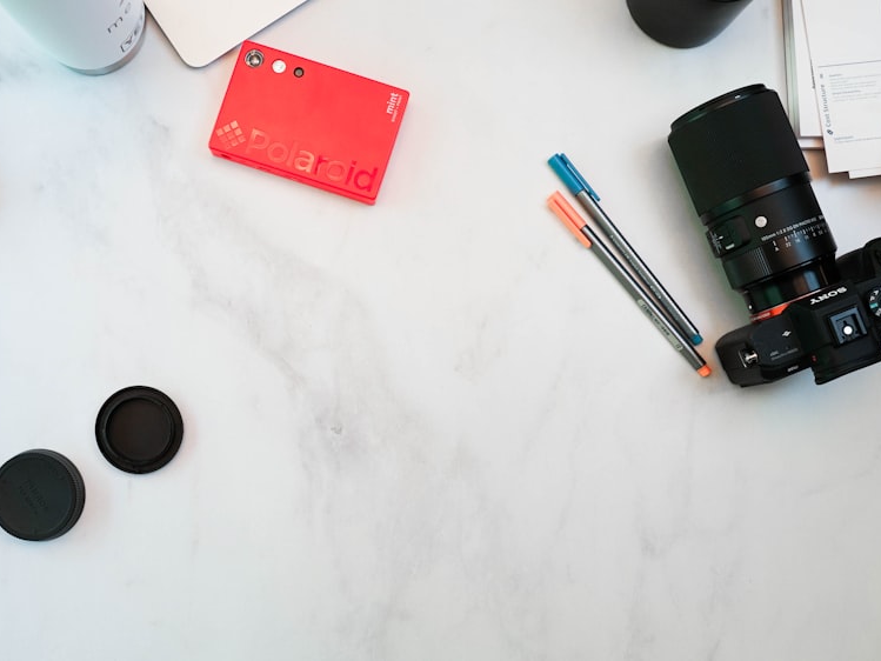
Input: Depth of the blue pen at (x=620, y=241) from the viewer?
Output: About 27.4 inches.
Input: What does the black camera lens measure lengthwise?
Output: About 5.4 inches.
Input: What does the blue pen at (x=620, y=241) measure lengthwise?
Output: About 6.3 inches.
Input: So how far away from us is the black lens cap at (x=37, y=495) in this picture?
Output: About 26.5 inches.
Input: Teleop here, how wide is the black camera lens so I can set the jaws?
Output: About 2.9 inches.
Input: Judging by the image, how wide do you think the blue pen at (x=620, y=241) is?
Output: About 0.4 inches.
